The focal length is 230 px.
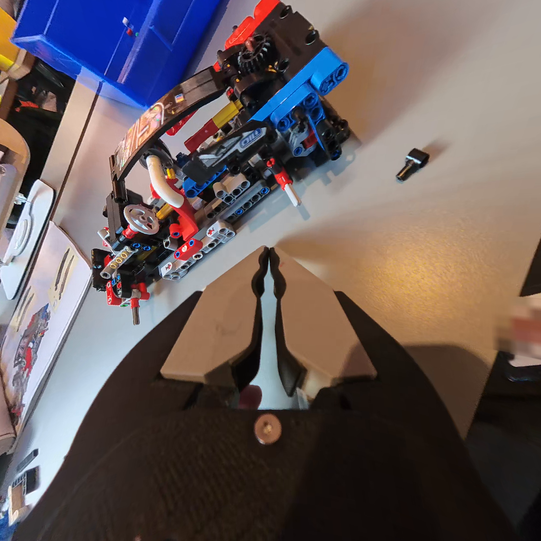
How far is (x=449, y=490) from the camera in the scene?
0.137ft

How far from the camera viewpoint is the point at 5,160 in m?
0.342

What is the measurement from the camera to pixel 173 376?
64 millimetres

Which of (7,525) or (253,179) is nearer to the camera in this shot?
(253,179)

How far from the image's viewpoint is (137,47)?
213 mm

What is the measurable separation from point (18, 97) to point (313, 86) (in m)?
2.061

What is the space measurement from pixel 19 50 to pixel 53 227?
1.605 meters

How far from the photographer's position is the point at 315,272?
0.455ft

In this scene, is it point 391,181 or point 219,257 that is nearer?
point 391,181

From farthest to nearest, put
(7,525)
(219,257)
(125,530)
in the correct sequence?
1. (7,525)
2. (219,257)
3. (125,530)

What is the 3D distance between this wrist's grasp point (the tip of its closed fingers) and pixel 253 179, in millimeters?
50

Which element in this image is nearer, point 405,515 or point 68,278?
point 405,515

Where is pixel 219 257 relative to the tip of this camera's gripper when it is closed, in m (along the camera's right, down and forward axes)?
(-0.040, 0.005, 0.030)

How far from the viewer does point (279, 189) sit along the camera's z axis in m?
0.165

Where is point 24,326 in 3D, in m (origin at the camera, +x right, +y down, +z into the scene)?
(-0.398, 0.091, 0.367)

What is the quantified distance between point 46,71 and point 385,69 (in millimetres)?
2283

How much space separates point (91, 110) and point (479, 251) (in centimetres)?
59.5

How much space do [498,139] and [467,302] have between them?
7.7 centimetres

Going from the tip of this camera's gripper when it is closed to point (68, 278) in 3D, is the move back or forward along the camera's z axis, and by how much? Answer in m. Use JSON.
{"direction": "forward", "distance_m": 0.166}

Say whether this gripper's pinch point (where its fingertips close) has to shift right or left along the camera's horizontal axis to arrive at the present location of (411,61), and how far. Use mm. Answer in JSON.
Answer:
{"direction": "right", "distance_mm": 82}

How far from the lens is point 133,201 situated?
17.7cm

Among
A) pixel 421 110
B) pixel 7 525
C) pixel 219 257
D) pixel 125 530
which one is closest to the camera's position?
pixel 125 530

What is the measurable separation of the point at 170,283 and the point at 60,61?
31.1cm

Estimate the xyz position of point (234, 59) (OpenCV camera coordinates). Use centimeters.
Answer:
(-2.1, -12.1, 13.0)

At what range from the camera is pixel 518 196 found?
0.098 meters

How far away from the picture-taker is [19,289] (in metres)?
0.430

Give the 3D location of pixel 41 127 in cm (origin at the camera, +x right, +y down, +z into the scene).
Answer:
(-142.2, -88.7, 141.1)
